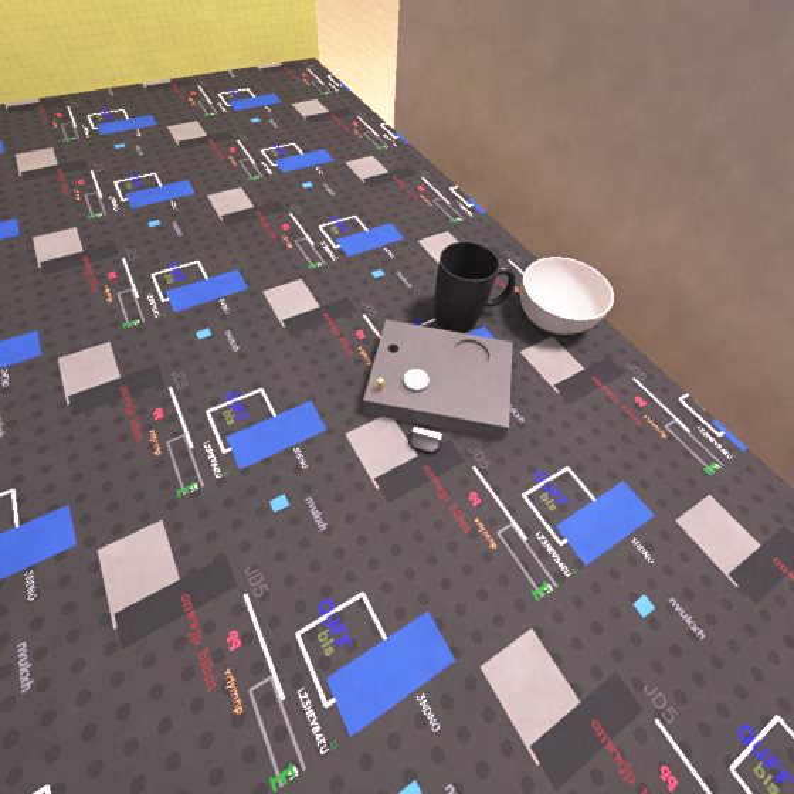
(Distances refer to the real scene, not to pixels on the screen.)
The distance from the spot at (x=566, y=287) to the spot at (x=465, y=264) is 6.2 inches.
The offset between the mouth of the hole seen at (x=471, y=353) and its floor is 0.2 inches.
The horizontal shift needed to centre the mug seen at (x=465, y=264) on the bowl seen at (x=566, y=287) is 5.3 inches.
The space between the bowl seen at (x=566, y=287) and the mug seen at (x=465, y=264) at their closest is 0.4 inches.
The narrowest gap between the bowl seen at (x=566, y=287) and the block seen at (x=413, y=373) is 1.9 inches.
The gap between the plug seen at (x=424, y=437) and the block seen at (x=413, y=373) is 0.3 inches.
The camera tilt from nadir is 33 deg.
